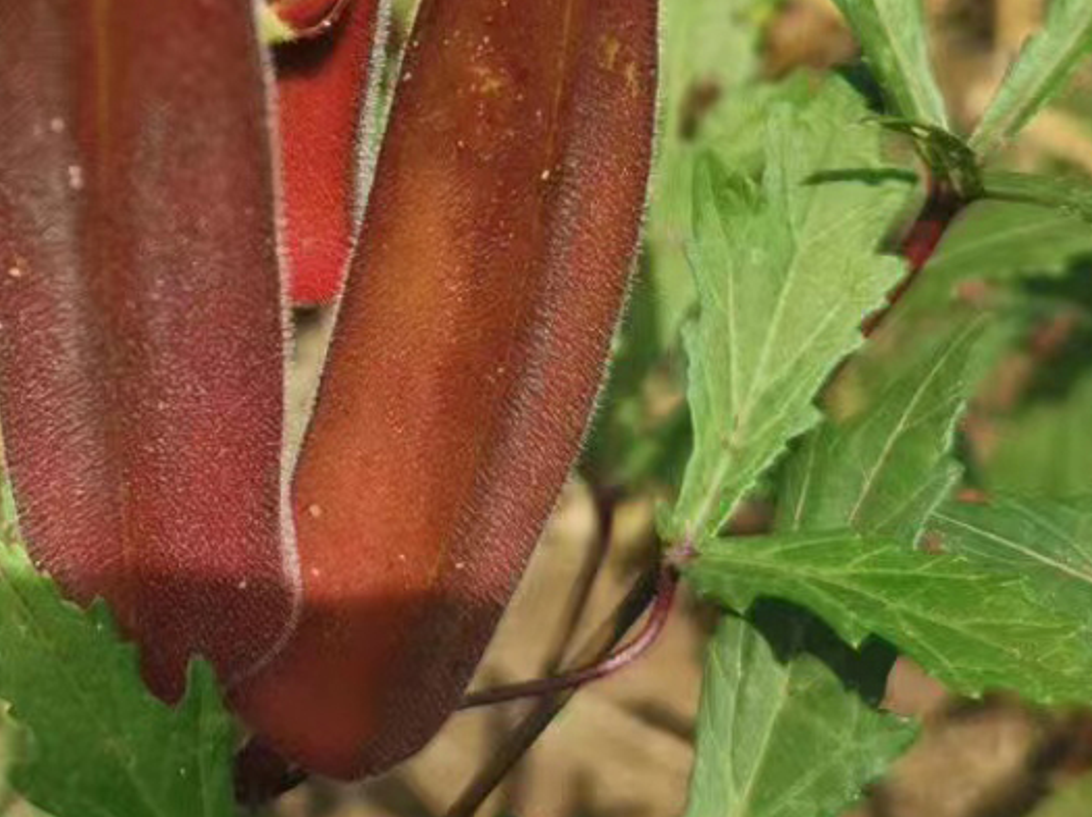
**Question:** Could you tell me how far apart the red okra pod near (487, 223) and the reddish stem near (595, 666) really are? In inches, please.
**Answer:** 2.2 inches

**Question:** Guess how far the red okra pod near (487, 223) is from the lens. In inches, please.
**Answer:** 13.4 inches

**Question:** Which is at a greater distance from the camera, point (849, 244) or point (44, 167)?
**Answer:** point (849, 244)

